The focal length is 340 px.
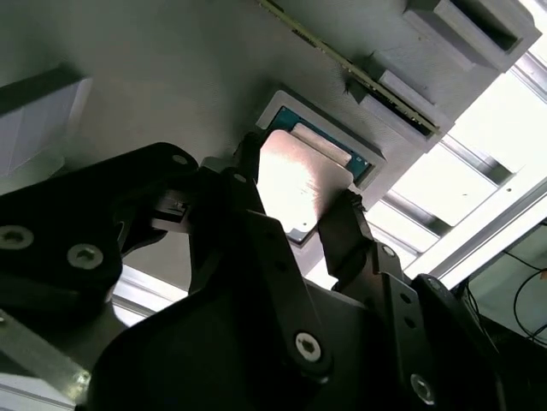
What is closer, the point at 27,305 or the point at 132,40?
the point at 27,305

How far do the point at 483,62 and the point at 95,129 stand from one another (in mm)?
162

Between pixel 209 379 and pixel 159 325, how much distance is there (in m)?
0.01

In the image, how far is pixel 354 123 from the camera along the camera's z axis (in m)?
0.15

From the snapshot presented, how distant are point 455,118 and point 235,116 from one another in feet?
0.32

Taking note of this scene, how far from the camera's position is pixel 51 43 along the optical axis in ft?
0.45

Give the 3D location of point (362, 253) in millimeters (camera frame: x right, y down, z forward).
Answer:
(32, 18, 119)

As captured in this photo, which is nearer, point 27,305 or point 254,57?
point 27,305

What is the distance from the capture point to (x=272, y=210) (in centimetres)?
15.7

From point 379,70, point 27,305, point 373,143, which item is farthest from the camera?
point 373,143

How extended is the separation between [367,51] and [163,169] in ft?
0.30

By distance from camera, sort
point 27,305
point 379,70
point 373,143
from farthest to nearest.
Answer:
point 373,143, point 379,70, point 27,305

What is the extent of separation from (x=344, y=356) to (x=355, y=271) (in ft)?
0.16

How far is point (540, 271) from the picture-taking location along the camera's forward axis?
1118mm

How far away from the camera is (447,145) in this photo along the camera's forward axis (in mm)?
162

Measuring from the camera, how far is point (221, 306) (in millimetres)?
73

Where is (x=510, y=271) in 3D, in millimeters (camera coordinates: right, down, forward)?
(798, 224, 1122)

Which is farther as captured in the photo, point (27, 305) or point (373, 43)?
point (373, 43)

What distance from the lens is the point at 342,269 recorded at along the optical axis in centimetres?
12.7

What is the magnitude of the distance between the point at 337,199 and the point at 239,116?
0.06 metres

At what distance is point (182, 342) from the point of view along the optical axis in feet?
0.20

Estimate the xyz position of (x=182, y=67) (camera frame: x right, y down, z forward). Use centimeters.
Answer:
(-3.7, -5.6, 13.9)

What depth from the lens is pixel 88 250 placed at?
67 mm
